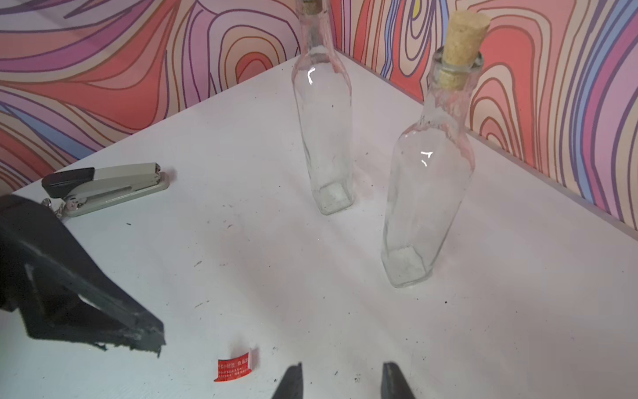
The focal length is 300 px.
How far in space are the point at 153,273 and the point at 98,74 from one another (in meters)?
0.366

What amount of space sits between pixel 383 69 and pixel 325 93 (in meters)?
0.422

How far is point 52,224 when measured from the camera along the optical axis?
0.506ft

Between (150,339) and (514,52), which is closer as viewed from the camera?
(150,339)

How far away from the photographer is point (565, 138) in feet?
1.372

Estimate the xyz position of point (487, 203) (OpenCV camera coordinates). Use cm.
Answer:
(25.3, 0.5, 42.1)

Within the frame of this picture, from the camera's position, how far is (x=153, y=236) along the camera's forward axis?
1.490 ft

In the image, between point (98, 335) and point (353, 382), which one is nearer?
point (98, 335)

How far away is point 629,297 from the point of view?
0.320 meters

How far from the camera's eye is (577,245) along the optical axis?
36.5 cm

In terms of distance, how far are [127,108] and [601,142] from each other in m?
0.803

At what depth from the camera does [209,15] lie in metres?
0.615

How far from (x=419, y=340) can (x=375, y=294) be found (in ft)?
0.233

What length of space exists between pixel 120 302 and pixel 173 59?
1.916 ft

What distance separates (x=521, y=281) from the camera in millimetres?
348

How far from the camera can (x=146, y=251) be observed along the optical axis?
1.444ft

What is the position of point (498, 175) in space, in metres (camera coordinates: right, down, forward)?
(0.288, -0.036, 0.449)

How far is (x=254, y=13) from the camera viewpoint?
26.01 inches

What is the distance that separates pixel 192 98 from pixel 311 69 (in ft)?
1.565

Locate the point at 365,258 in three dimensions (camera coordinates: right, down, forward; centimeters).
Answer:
(6.3, 7.5, 39.2)

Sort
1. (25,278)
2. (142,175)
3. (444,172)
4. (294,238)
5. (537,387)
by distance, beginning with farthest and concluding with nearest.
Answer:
(142,175) > (294,238) > (537,387) > (444,172) > (25,278)

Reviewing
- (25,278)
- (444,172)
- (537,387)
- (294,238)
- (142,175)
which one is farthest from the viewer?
(142,175)

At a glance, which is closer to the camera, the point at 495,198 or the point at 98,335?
the point at 98,335
